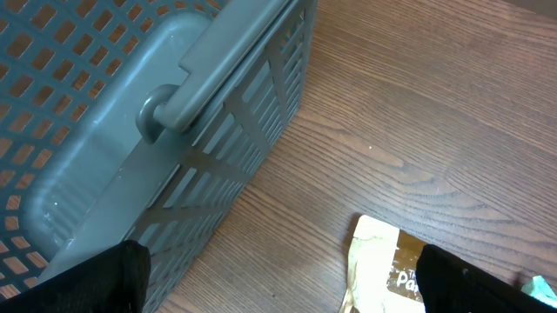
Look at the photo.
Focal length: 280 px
1. Along the approach vector, what's the offset from the TCP to the grey plastic basket near column 151, row 148?
[1] 6.3cm
[2] 3.8cm
2
2. Gripper pointing at the grey plastic basket near column 151, row 148 with under 3.2cm of offset from its axis?
[1] Yes
[2] No
2
